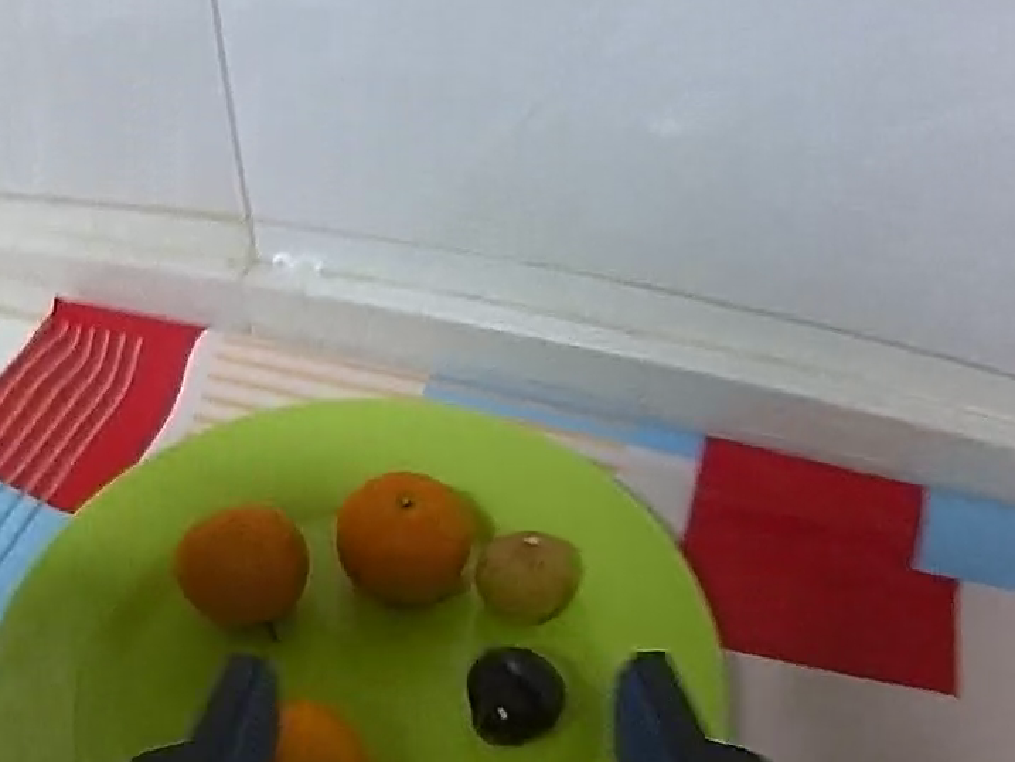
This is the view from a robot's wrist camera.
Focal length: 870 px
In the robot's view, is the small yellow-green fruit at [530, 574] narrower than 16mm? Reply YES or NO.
NO

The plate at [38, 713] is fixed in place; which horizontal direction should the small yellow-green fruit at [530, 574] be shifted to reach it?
Left

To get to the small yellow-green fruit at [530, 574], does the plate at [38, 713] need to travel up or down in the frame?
Up

